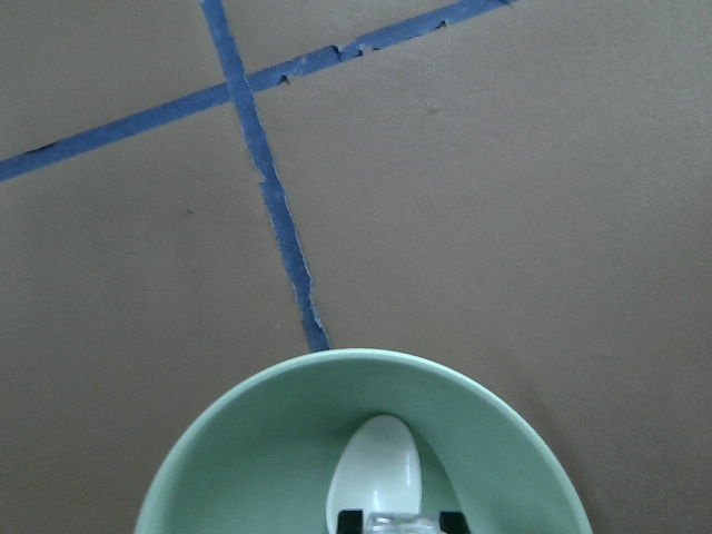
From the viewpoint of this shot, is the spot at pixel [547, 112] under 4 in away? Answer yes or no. no
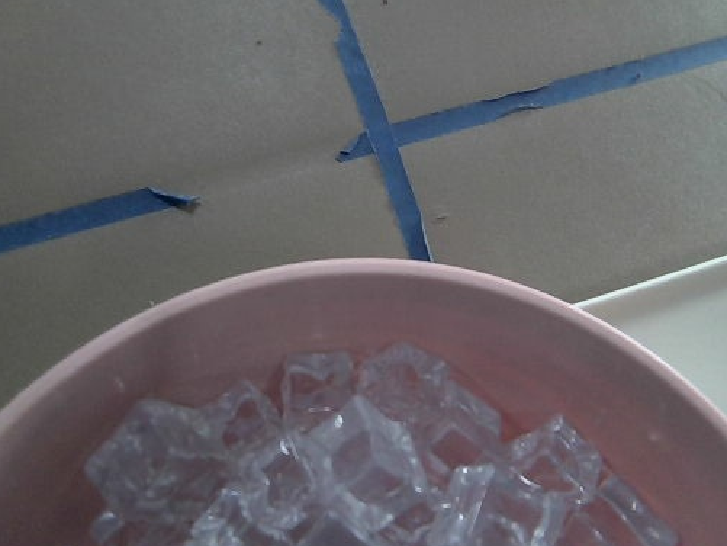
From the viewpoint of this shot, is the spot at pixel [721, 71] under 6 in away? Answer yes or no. no
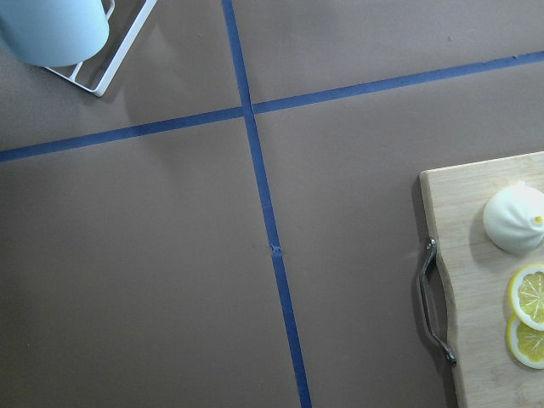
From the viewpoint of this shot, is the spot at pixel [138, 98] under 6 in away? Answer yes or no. no
